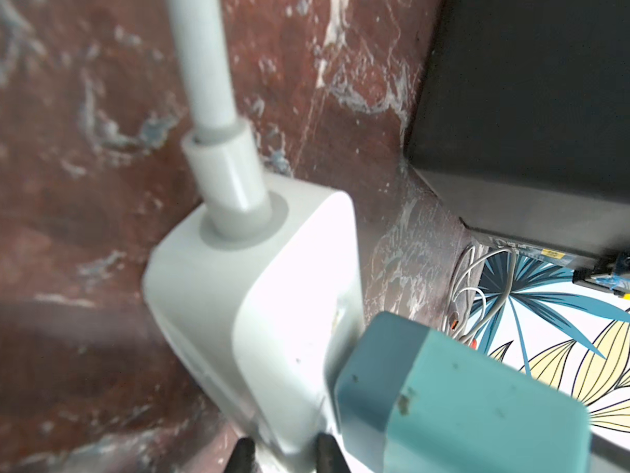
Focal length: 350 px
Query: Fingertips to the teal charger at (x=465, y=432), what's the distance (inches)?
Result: It's 1.9 in.
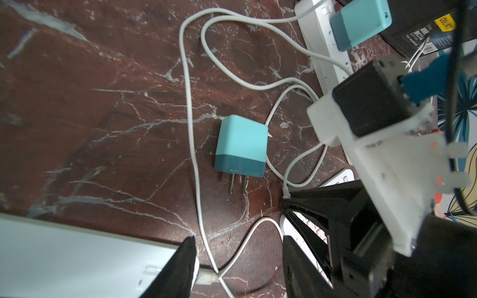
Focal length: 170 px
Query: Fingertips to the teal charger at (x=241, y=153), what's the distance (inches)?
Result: It's 2.4 in.
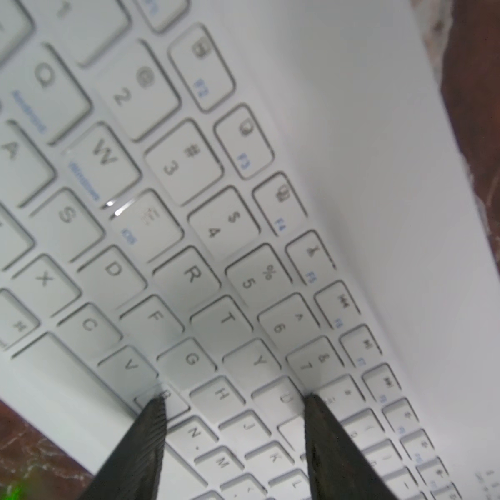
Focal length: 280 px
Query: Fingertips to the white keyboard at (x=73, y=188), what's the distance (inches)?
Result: It's 3.1 in.
